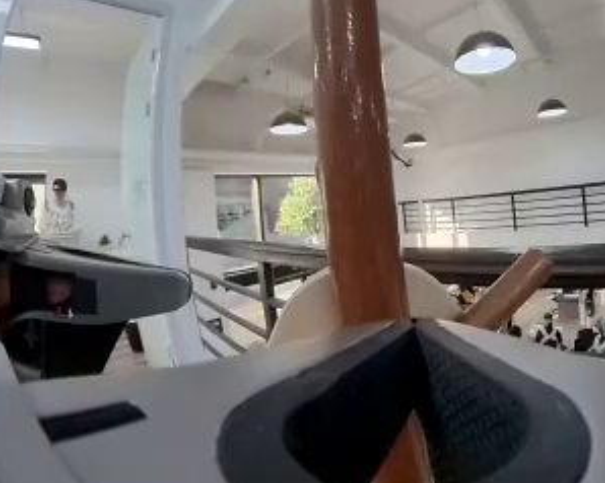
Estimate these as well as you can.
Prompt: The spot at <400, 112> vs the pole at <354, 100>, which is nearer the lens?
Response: The pole at <354, 100>.

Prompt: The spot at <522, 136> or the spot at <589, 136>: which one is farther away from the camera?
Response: The spot at <522, 136>.

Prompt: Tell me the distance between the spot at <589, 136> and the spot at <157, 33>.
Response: 6.21 m.

